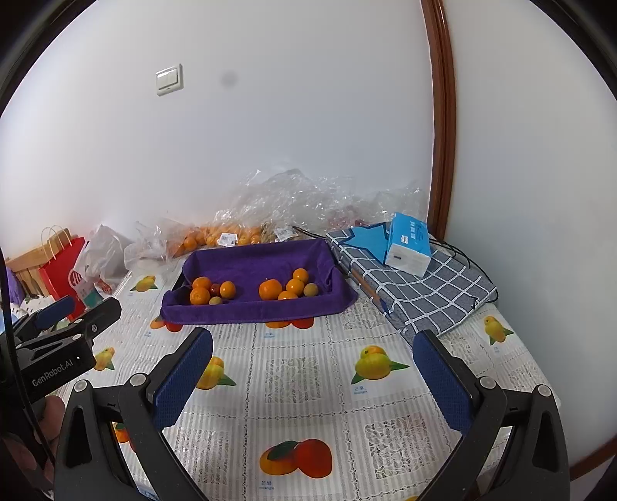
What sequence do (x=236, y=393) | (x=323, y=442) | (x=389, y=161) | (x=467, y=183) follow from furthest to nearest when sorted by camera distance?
(x=389, y=161) > (x=467, y=183) > (x=236, y=393) > (x=323, y=442)

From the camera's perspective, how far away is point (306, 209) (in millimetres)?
652

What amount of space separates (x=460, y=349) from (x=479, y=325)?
82 mm

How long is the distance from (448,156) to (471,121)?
5.72 inches

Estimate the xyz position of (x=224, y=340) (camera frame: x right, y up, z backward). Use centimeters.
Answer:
(-14.8, -13.0, -36.3)

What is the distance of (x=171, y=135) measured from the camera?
1.769ft

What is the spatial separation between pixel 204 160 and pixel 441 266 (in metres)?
0.686

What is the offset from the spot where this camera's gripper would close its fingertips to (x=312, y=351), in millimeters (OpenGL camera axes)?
(-2, -99, -216)

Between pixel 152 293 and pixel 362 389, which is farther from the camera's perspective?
pixel 152 293

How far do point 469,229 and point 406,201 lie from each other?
216mm

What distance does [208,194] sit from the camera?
65.4 cm

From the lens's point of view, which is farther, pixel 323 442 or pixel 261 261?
pixel 261 261

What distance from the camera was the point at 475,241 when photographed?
568 millimetres

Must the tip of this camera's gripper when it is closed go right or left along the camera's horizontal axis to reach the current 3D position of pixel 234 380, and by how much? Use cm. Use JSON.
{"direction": "left", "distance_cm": 11.4}

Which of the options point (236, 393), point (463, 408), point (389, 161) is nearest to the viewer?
point (463, 408)

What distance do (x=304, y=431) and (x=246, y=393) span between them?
0.095m

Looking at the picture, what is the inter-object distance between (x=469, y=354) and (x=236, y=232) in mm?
612

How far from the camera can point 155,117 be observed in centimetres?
49.7

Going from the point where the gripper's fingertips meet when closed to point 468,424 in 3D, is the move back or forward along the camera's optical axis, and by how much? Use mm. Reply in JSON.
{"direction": "back", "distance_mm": 76}

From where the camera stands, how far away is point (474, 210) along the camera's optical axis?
551 millimetres

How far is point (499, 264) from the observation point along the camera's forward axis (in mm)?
479

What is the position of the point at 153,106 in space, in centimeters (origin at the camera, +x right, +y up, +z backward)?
(-48.1, 47.0, -47.6)

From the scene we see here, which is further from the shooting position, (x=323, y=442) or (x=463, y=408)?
(x=323, y=442)

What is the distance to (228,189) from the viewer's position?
652 mm

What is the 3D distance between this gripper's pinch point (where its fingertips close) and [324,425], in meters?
0.198

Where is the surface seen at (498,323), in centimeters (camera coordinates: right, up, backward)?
(35.2, -11.6, -33.7)

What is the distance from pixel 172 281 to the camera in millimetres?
505
